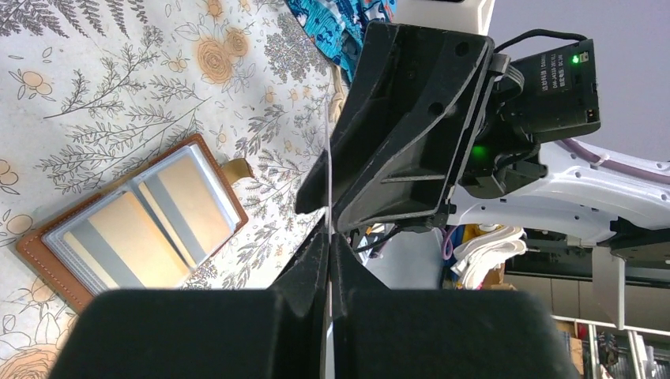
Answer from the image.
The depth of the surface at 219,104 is 13 inches.
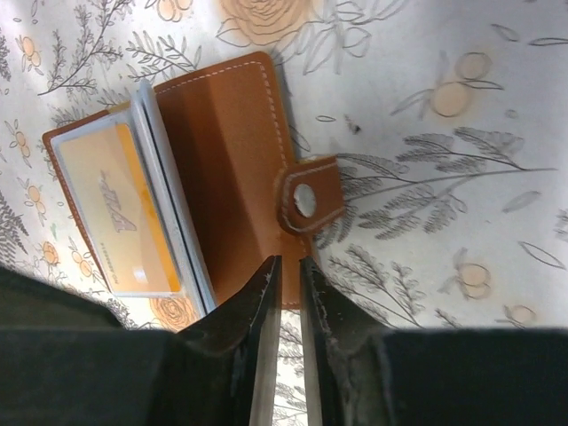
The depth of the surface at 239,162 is 6 inches.
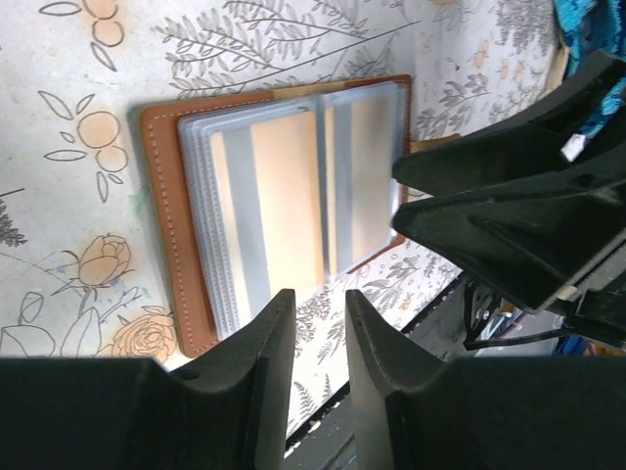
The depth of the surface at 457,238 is 8 inches.
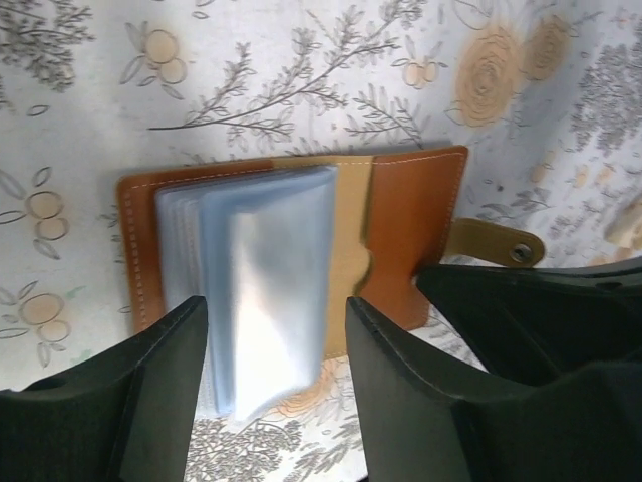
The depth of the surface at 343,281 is 8 inches.
